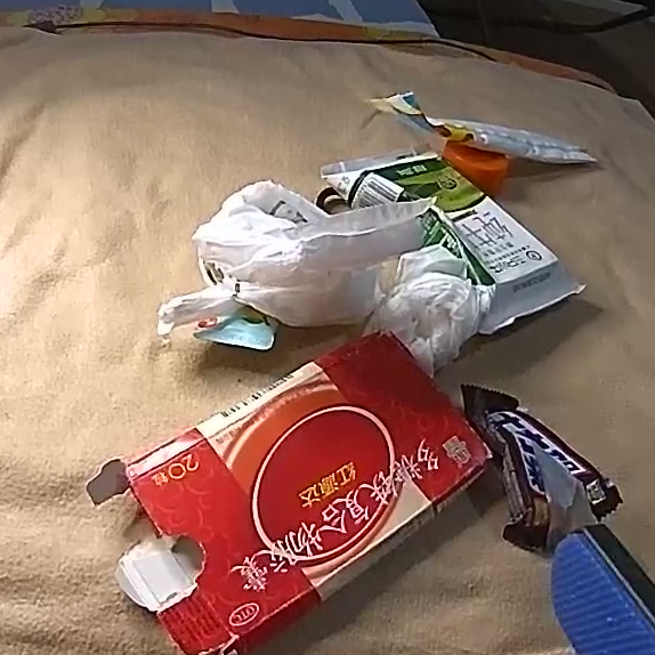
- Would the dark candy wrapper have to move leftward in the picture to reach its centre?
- yes
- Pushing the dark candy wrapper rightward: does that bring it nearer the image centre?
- no
